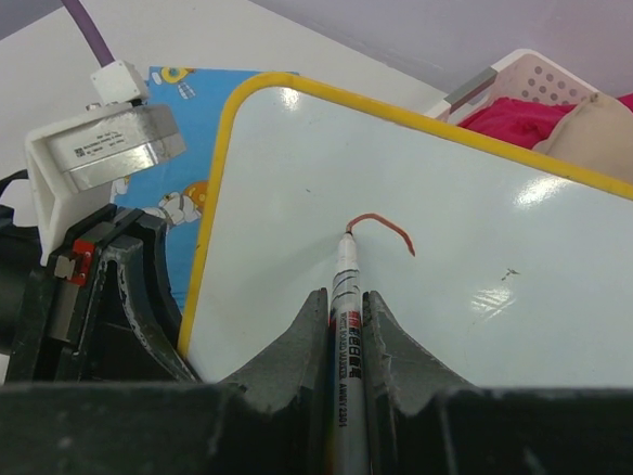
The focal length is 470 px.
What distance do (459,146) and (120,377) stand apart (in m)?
0.182

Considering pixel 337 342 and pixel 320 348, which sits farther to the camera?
pixel 337 342

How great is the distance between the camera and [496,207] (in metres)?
0.191

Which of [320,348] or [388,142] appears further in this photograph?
[388,142]

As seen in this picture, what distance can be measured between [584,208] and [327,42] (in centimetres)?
49.2

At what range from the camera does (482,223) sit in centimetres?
19.4

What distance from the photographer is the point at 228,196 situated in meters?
0.209

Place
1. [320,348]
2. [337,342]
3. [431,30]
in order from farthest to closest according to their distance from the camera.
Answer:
[431,30] → [337,342] → [320,348]

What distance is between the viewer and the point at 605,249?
0.187 meters

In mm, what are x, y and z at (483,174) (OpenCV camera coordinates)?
(69, -26, 188)

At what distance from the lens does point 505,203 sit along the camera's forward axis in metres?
0.190

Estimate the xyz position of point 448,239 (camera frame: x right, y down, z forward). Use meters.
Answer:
(0.057, 0.001, 0.198)

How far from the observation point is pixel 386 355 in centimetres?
8.9

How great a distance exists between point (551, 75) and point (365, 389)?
50.3cm

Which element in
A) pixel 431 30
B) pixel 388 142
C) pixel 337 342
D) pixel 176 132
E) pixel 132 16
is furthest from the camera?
pixel 132 16

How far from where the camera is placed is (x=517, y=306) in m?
0.200

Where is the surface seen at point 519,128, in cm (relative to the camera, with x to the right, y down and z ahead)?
(19.9, -10.7, 44.5)

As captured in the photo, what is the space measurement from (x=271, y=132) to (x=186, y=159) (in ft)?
0.977

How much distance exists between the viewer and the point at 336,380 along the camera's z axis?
10.4 centimetres

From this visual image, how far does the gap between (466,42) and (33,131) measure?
48.1cm

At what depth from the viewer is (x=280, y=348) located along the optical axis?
95mm

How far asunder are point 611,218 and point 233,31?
53.6 cm

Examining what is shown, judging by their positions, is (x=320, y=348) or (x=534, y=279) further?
(x=534, y=279)
